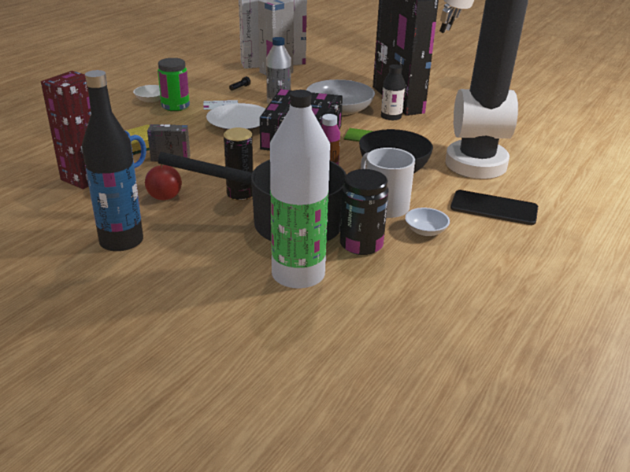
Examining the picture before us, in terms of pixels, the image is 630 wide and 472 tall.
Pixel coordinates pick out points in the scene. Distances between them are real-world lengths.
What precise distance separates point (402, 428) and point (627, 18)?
219.3 cm

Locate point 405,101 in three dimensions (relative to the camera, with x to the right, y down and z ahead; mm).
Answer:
(222, -332, 1681)

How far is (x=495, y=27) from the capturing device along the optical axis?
1.262 m

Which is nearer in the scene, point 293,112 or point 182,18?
point 293,112

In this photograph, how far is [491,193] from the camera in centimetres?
137.2

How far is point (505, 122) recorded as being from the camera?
1.364 m

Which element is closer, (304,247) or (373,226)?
(304,247)

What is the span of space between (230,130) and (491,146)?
540mm

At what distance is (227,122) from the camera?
1623 millimetres

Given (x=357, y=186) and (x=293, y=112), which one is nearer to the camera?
(x=293, y=112)

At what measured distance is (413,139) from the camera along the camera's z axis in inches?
57.68

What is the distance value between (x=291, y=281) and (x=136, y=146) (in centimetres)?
58.0

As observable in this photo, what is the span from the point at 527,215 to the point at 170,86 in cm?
88.4

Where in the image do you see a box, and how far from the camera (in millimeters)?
(275, 25), 1813 millimeters

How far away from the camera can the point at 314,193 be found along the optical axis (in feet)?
3.302

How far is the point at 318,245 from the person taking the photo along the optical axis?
1.065 metres

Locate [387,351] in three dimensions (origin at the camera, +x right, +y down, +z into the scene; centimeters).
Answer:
(10.4, 16.5, 97.6)

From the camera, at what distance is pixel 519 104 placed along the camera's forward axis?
5.816 ft

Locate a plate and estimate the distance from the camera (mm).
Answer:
[235, 116], 1655 mm
